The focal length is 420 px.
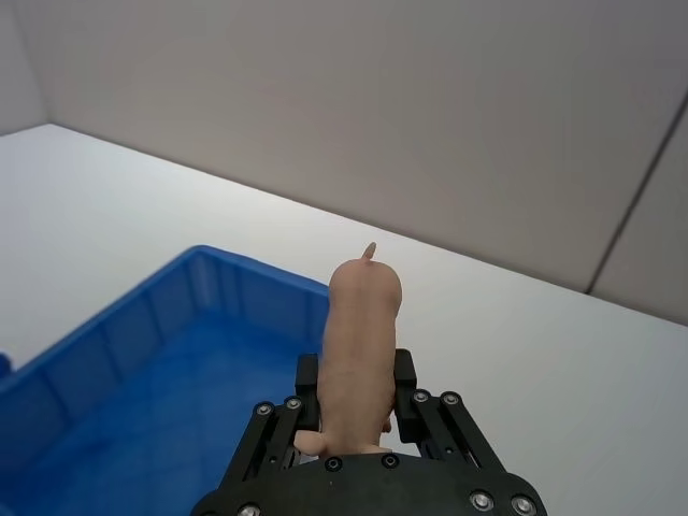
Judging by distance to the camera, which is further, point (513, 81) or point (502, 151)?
point (502, 151)

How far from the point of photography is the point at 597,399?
0.360 metres

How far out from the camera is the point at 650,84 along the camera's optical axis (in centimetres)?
36.2

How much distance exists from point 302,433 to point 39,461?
26.2 cm

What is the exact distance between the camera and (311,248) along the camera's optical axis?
52.3 cm

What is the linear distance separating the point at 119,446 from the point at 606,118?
495 mm

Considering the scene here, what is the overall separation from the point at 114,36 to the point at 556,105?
635 mm

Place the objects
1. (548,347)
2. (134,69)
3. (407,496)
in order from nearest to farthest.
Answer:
(407,496)
(548,347)
(134,69)

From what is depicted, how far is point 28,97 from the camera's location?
78.1 centimetres

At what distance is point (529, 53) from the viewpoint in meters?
0.396

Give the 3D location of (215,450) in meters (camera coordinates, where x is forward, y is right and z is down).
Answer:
(0.307, -0.092, 0.141)

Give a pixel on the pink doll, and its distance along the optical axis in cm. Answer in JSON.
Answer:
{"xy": [364, 324], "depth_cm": 16.0}

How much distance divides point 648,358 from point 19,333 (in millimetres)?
594

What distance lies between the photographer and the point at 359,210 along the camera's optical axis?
584 mm

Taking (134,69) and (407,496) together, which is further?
(134,69)

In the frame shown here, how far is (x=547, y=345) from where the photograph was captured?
409 mm

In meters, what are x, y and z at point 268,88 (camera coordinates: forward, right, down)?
(0.558, -0.097, -0.225)

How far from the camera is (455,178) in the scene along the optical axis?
0.494m

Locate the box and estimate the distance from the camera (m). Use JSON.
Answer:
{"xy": [162, 306], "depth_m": 0.365}
